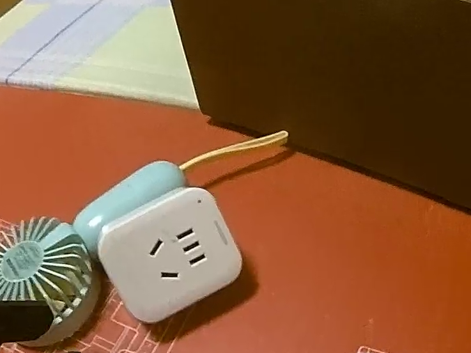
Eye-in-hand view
In terms of width, is the white socket adapter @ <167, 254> smaller than 0.03 meters?
Answer:
Nope.
is the brown box @ <466, 47> down or up from the white socket adapter in the frame
Answer:
Up.
right or left: where does the brown box @ <466, 47> have to go to get to the white socket adapter?
Answer:
Left.
